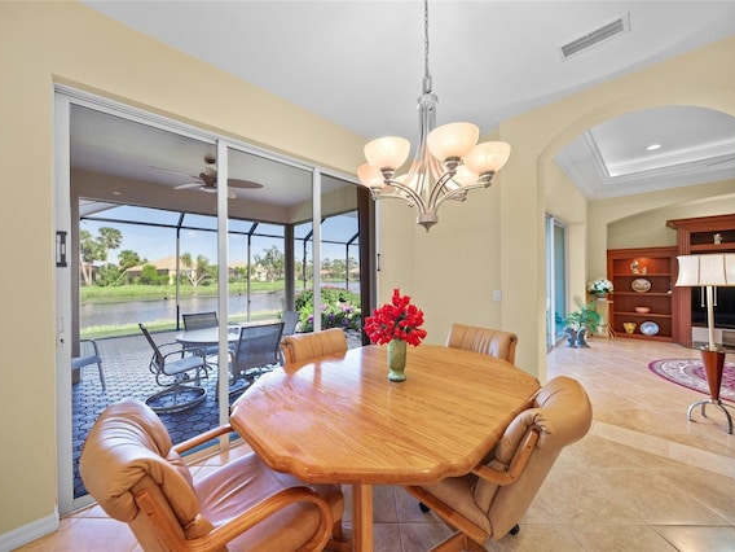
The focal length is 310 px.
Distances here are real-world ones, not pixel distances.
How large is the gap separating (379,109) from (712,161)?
5010 mm

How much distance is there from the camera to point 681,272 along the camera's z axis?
297cm

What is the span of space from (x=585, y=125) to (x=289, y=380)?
128 inches

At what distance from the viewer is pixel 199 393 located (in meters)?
2.83

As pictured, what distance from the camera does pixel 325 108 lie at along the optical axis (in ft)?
9.40

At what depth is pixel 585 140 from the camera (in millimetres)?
3860

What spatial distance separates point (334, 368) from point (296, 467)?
957 mm

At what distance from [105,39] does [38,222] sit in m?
1.18

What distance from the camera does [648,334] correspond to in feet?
19.8

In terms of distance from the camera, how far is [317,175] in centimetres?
313

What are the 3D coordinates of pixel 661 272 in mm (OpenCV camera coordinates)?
(5570, -62, 6079)

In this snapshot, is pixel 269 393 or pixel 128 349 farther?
pixel 128 349

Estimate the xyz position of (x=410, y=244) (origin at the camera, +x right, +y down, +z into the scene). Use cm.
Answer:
(56, -42, 411)

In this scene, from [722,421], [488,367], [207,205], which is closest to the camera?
[488,367]

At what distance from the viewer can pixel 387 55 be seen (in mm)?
2188

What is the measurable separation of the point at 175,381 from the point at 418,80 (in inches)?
130

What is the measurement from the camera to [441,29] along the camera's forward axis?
1.98 metres

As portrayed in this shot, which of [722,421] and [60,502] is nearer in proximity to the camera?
[60,502]

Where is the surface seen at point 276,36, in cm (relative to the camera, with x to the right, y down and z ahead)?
(-61, -159, 200)

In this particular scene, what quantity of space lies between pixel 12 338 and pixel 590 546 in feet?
10.2

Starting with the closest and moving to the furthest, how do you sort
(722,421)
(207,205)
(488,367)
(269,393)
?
(269,393), (488,367), (207,205), (722,421)

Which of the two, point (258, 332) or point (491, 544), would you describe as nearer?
point (491, 544)

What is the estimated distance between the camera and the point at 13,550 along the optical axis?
145cm
